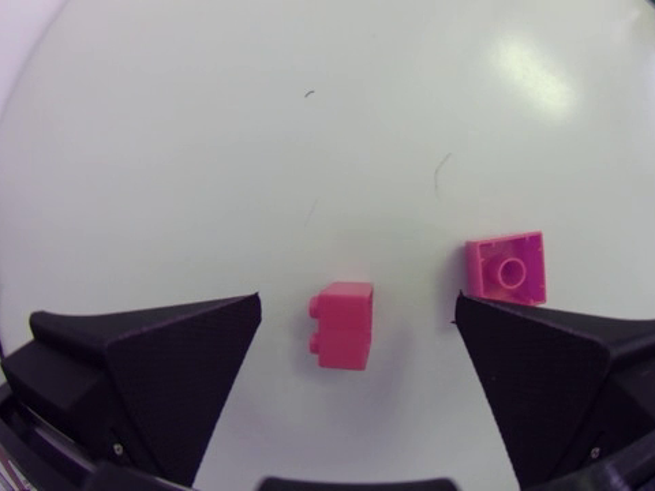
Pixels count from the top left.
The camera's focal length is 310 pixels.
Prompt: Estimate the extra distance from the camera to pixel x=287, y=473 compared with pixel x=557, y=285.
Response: approx. 35 millimetres

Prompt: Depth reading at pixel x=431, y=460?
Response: approx. 142 millimetres

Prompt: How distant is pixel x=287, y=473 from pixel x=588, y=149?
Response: approx. 265 millimetres

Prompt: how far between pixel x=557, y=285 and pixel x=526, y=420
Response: approx. 97 millimetres

